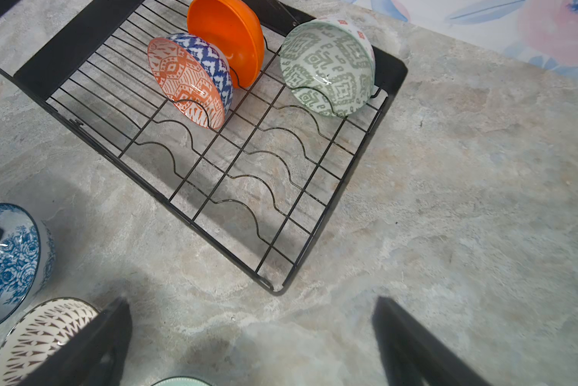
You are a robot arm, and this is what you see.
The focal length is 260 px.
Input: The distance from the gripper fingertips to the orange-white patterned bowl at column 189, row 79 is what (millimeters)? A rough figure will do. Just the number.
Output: 317
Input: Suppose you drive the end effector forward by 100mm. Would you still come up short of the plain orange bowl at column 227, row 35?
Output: Yes.
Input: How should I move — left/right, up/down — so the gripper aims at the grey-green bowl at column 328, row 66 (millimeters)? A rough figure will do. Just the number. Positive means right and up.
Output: 105, 43
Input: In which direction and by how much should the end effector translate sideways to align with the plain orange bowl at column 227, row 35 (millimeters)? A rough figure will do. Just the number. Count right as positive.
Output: -29
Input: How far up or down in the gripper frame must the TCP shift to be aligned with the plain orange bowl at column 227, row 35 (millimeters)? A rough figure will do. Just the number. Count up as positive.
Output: 79
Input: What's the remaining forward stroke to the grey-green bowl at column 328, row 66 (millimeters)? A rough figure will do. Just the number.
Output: 300
